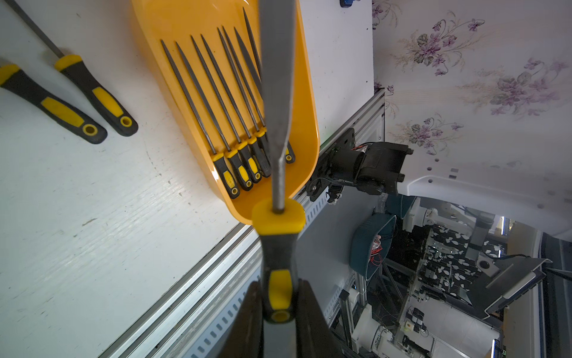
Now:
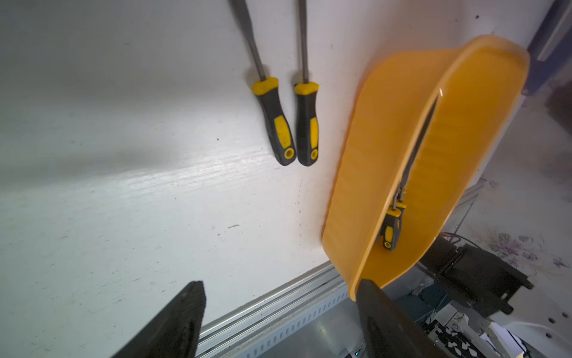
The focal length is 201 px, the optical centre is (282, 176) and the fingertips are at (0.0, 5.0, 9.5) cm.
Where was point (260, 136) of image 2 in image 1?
[52, 127]
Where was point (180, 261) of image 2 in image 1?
[42, 277]
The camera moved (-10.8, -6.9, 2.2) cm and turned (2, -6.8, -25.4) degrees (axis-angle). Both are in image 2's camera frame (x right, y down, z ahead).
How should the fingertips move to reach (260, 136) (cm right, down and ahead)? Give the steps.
Same point in image 1: (52, 127)
Lens distortion: small
With the camera's turn undone = (52, 127) rotated by (-2, 6.8, 25.4) degrees = (138, 61)
Disparity in x = 138 - 260 = -122 px
Pixels from centre = 138 - 282 = -144 px
Depth = (focal length · move right - pixels from centre · move ahead) / disparity = (201 · (-10.8) - (-144) · 2.2) / (-122) = (-2170.8 - (-316.8)) / (-122) = -1854 / (-122) = 15.2 cm
Right of the camera ≈ -1.7 cm
Down from the camera ≈ -2.8 cm
From the fingertips = (right, down, depth) - fingertips = (-1.7, -2.8, 15.2) - (0.0, 5.0, 9.5) = (-1.7, -7.8, 5.7) cm
If I closed now, would that point be between the fingertips? no
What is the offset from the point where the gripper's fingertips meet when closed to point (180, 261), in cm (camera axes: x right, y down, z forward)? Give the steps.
Same point in image 1: (42, 277)
Lens distortion: small
With the camera's turn undone = (42, 277) rotated by (-2, 6.8, 25.4) degrees = (73, 177)
Disparity in x = 73 - 180 = -107 px
Pixels from centre = 73 - 282 = -209 px
Depth = (focal length · move right - pixels from centre · move ahead) / disparity = (201 · (-10.8) - (-209) · 2.2) / (-107) = (-2170.8 - (-459.8)) / (-107) = -1711 / (-107) = 16.0 cm
Right of the camera ≈ -8.2 cm
Down from the camera ≈ 6.4 cm
From the fingertips = (right, down, depth) - fingertips = (-8.2, 6.4, 16.0) - (0.0, 5.0, 9.5) = (-8.2, 1.4, 6.5) cm
If I closed now, would that point be between the fingertips? no
